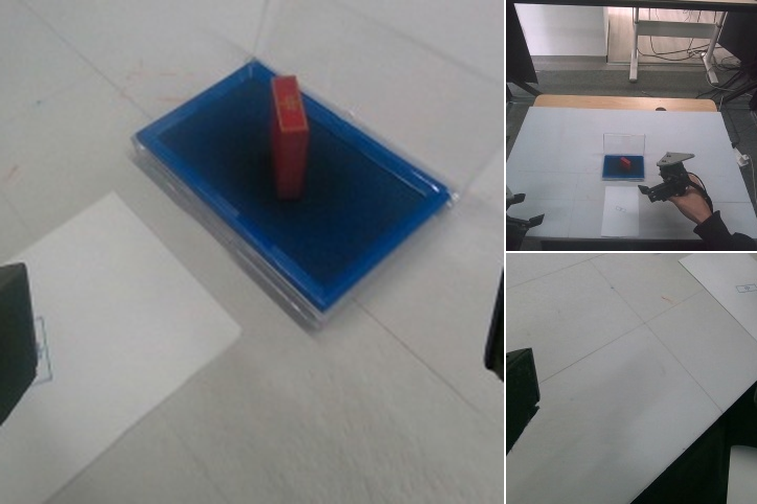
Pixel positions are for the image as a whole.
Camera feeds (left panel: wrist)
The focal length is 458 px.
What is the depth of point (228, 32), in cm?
30.0
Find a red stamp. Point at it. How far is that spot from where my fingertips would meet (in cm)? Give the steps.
Where the fingertips would meet: at (253, 278), depth ≈ 11.2 cm
Red stamp: at (291, 122), depth ≈ 17.7 cm
Forward = object depth − fingertip depth = 17.7 − 11.2 = 6.5 cm
Right of the fingertips ≈ 2.0 cm
Down from the fingertips ≈ -5.6 cm
Distance = √(forward² + right² + down²) = √(6.5² + 2.0² + (-5.6)²) = 8.8 cm
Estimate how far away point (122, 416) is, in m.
0.18
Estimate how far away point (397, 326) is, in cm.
18.9
